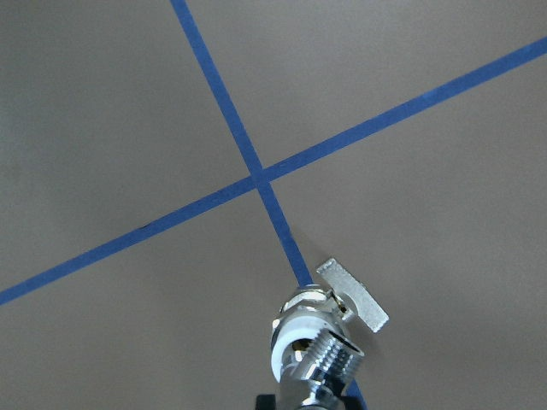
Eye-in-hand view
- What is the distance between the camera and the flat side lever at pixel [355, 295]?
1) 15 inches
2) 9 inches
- 2) 9 inches
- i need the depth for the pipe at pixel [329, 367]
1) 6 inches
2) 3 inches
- 1) 6 inches
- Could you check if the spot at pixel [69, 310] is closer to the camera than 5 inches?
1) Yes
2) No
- 2) No
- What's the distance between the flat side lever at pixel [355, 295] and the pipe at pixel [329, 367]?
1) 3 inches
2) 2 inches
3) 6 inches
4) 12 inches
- 1) 3 inches
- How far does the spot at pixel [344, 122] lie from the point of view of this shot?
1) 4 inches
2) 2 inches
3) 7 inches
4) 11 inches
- 4) 11 inches
